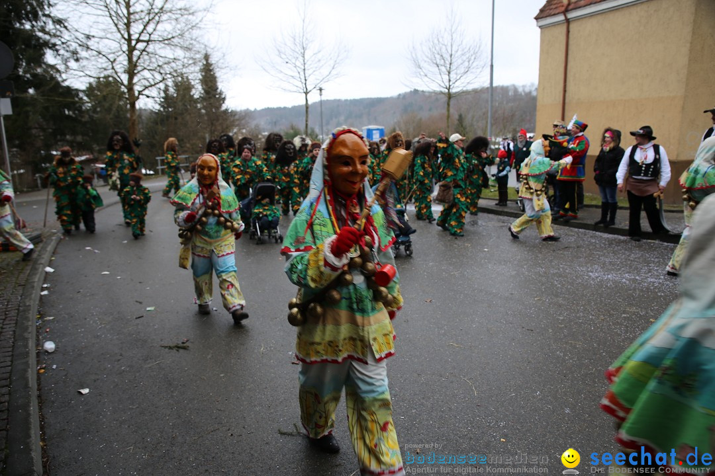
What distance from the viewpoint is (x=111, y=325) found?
578 centimetres

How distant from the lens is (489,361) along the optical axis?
4477 mm

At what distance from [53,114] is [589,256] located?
25803 mm

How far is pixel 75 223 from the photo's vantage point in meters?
12.2

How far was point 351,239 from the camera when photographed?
8.06 feet

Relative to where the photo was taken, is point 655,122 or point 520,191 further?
point 655,122

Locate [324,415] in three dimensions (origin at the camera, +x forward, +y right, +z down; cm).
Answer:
(300, -20, 108)

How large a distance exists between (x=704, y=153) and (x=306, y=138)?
9.95 m

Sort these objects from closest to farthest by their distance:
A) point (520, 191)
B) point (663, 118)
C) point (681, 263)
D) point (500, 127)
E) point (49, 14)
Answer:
point (681, 263)
point (520, 191)
point (663, 118)
point (49, 14)
point (500, 127)

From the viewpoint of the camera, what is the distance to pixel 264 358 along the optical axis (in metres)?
4.69

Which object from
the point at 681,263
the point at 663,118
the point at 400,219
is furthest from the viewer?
the point at 663,118

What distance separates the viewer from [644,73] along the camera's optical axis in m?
13.4

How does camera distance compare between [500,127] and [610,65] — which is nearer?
[610,65]

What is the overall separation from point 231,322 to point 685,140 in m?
12.6

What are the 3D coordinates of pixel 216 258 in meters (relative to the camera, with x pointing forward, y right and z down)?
(5.58, -1.59, 0.24)

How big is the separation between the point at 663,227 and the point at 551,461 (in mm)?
7683

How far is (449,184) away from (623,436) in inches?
362

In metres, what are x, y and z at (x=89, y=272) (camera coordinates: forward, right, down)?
(8.34, -4.53, 0.58)

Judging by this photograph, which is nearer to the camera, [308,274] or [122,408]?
[308,274]

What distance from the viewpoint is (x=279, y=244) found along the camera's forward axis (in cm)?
1055

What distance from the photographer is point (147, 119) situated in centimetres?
4028

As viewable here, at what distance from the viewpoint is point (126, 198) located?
11398mm

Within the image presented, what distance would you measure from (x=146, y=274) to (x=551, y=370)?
21.1ft
